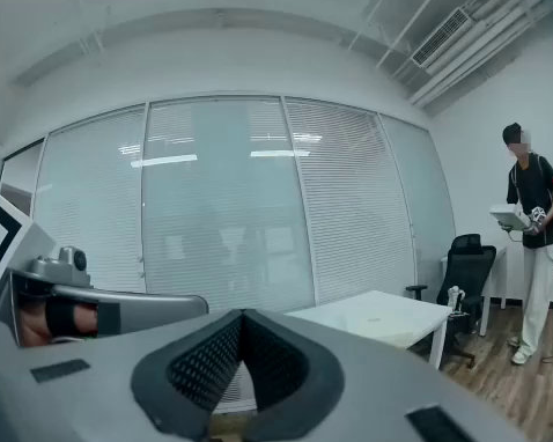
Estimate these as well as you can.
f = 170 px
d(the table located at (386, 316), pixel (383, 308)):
10.4 cm.
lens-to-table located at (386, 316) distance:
76.3 cm.
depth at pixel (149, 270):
83.3 cm.
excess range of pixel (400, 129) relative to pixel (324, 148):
35.8 cm.
